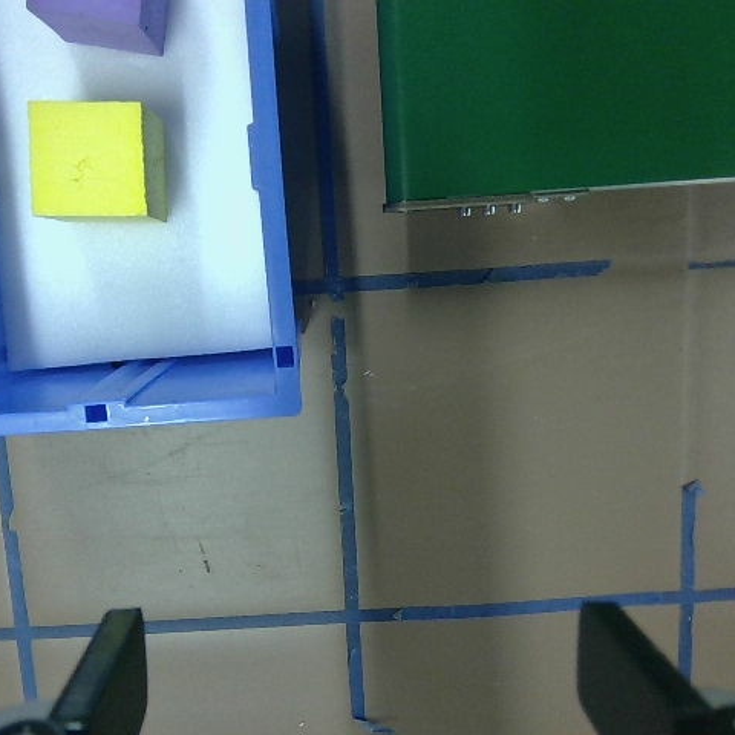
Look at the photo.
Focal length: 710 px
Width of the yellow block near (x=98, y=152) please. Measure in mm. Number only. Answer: 73
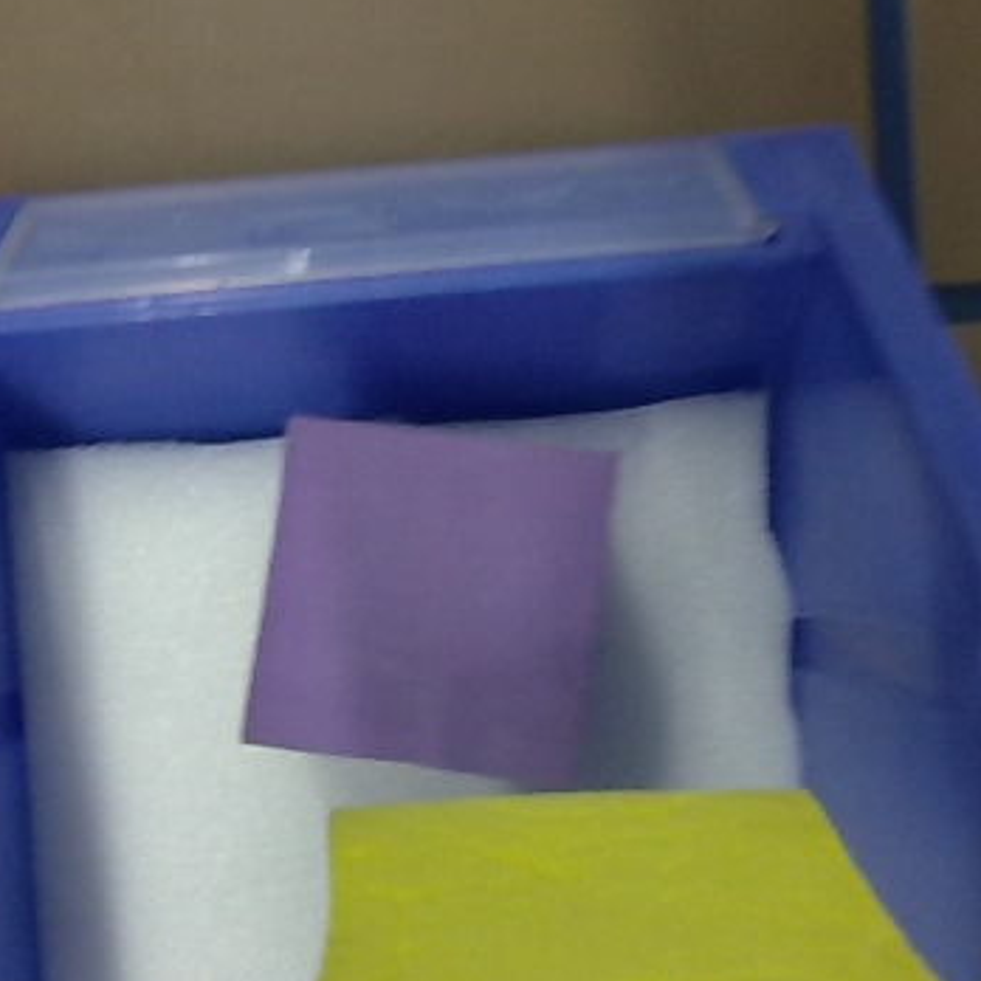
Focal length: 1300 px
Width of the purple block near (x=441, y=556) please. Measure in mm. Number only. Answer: 57
